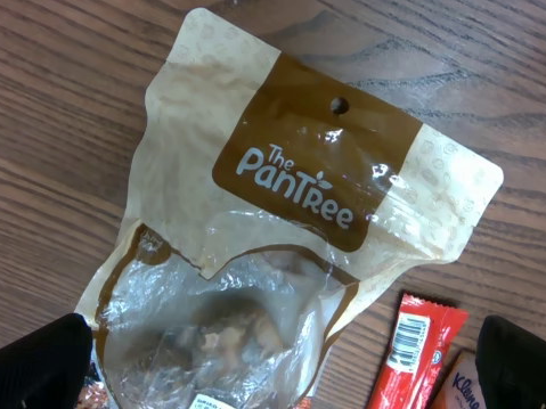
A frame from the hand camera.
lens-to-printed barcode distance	18.8 cm
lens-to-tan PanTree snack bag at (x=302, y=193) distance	15.3 cm
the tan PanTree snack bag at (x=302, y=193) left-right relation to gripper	right
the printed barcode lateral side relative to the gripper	right
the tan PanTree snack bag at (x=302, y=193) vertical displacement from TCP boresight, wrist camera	0.9 cm up
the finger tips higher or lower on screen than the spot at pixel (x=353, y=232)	lower
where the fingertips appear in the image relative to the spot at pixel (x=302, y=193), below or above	below
